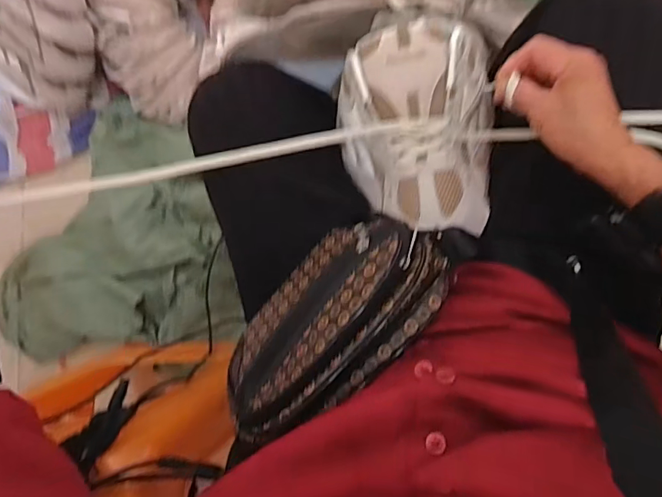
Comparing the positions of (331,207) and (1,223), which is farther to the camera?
(1,223)

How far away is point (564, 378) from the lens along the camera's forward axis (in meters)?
0.29

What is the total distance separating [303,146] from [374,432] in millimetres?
301

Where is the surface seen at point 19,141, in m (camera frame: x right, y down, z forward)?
(-0.721, -0.248, 1.086)

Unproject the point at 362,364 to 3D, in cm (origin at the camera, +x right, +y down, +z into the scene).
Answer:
(2.4, 8.9, 34.7)

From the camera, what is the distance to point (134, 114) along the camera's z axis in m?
0.94

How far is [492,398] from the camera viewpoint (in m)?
0.27

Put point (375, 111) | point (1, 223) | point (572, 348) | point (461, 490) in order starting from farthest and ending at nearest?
point (1, 223), point (375, 111), point (572, 348), point (461, 490)

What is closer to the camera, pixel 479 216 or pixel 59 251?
pixel 479 216

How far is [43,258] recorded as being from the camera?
1043 millimetres

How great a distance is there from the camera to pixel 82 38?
80.1 centimetres

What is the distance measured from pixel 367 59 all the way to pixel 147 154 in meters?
0.65

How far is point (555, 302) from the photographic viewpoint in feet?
1.19

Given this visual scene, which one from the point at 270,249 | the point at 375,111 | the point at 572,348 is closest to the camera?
the point at 572,348

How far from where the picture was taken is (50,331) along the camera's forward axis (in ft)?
3.38

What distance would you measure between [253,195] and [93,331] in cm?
68.2

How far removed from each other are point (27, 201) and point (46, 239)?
0.11 m

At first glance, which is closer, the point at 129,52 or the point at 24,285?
the point at 129,52

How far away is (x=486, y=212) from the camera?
18.34 inches

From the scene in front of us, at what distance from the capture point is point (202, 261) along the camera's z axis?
92.6 cm

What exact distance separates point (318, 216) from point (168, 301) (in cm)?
57.8

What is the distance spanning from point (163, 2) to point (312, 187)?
2.113 ft

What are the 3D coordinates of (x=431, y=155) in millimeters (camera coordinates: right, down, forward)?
(104, -95, 461)
